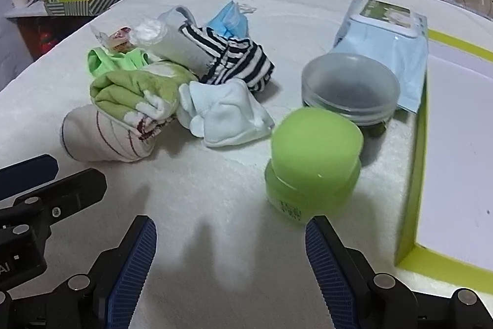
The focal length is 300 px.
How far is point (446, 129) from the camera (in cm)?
21.9
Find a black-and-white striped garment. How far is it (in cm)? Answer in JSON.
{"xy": [236, 58], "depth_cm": 24.2}
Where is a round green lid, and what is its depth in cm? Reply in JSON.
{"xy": [316, 145], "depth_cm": 15.4}
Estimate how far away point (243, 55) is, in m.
0.228
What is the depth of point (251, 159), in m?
0.228
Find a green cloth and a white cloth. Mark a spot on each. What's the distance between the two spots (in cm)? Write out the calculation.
Green cloth: at (102, 60), depth ≈ 30.8 cm
White cloth: at (225, 116), depth ≈ 19.9 cm
Gap in the image plane ≈ 15.7 cm
Depth gap = 30.8 − 19.9 = 10.9 cm
Straight-line distance = √(gap in the image plane² + depth gap²) = √(15.7² + 10.9²) = 19.1 cm
